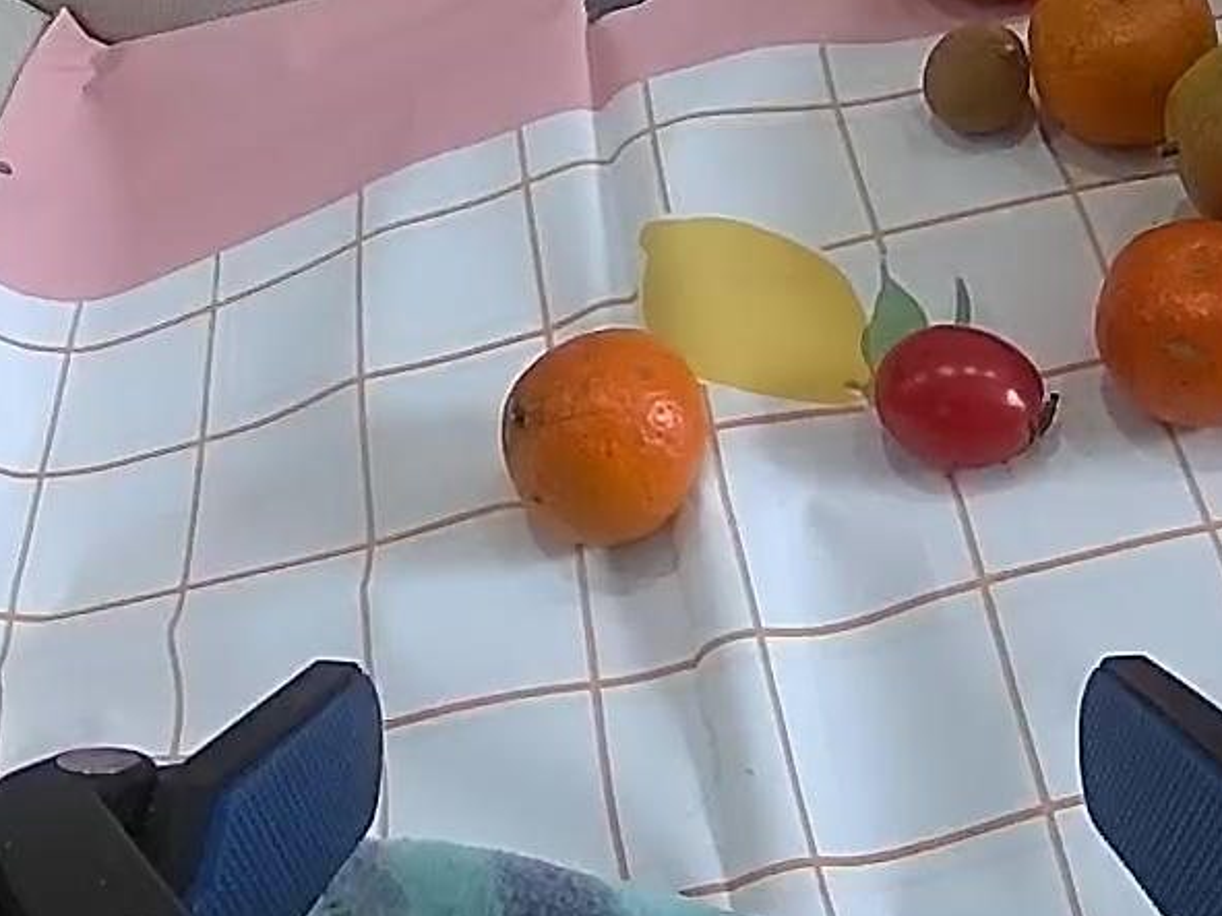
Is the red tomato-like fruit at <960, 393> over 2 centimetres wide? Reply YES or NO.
YES
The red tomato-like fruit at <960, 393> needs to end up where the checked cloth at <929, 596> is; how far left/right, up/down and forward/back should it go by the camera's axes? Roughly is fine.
1 centimetre to the left; 4 centimetres down; 1 centimetre back
